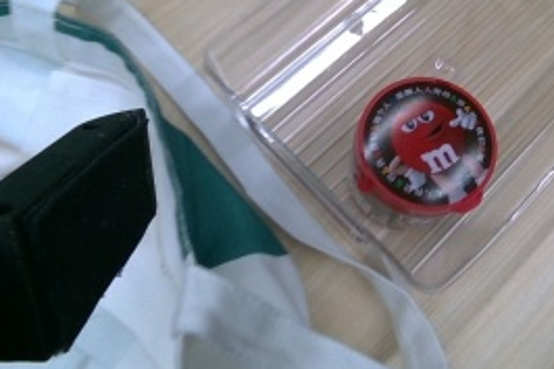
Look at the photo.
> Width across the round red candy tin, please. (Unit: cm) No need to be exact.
My estimate is 6 cm.
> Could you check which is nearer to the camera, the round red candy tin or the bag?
That would be the round red candy tin.
